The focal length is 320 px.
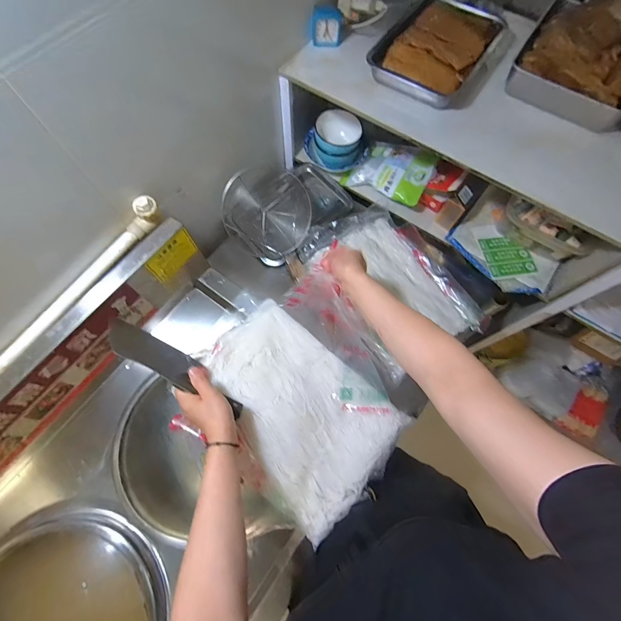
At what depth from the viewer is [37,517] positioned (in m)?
0.56

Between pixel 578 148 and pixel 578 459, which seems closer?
pixel 578 459

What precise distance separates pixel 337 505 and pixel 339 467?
57mm

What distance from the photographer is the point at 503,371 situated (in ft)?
3.95

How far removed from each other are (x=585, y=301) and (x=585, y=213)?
0.671 ft

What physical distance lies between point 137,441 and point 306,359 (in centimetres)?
33.8

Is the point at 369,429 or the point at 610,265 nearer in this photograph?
the point at 369,429

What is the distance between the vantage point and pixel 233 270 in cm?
87.4

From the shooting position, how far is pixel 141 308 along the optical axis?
61.6 cm

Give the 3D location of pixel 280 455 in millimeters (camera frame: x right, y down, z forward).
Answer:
(-49, 241, 537)

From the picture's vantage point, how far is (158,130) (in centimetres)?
80.3

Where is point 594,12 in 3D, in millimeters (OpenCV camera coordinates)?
(567, -595, 644)

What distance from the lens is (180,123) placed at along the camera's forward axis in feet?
2.69

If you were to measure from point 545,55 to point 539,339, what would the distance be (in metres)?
0.92

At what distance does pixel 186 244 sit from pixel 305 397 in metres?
0.36

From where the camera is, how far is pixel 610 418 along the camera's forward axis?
1.10 metres

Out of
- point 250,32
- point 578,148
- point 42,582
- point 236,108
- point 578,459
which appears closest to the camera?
point 578,459

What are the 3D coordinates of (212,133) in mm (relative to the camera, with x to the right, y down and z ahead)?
(-265, -476, 868)

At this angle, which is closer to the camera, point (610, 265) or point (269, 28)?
point (610, 265)

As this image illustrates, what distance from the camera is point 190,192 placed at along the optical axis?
895mm

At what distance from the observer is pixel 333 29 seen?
70.0 centimetres

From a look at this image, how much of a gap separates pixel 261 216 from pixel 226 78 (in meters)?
0.35

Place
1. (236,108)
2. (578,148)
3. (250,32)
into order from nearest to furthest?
(578,148), (250,32), (236,108)
